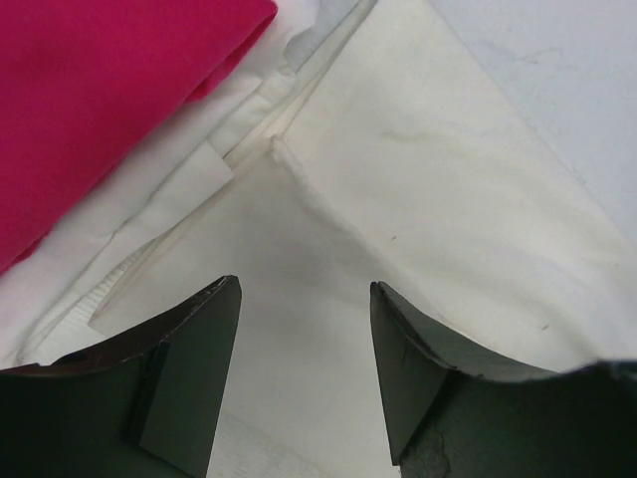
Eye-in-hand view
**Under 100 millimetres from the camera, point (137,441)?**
yes

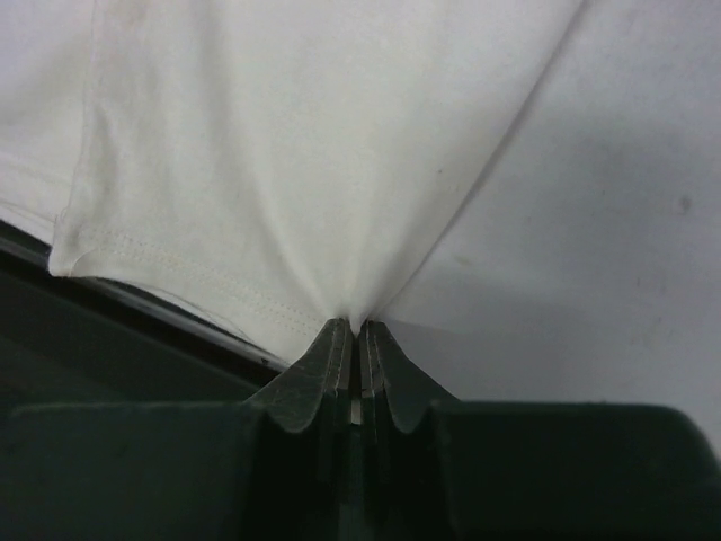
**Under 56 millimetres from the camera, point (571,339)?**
no

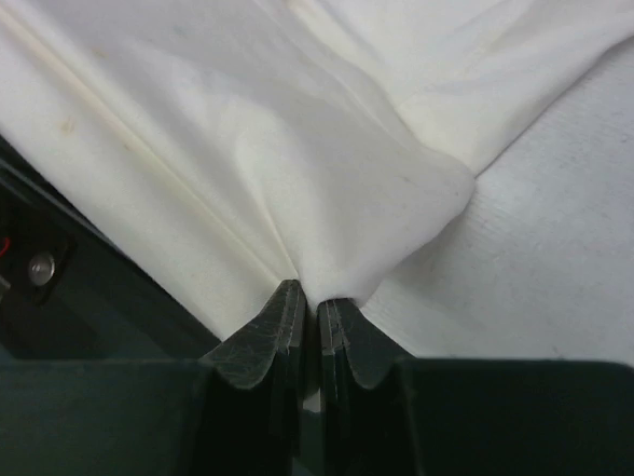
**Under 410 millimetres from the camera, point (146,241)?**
yes

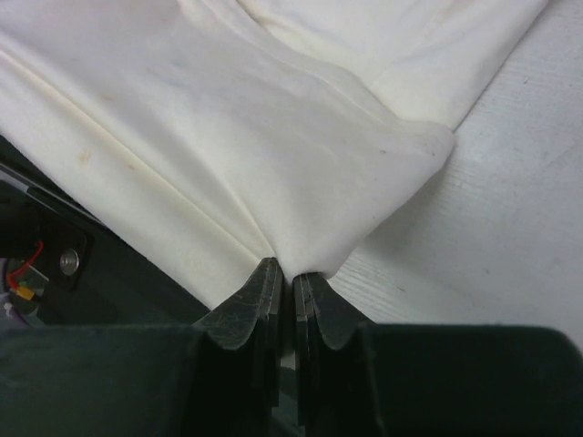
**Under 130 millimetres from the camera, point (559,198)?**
no

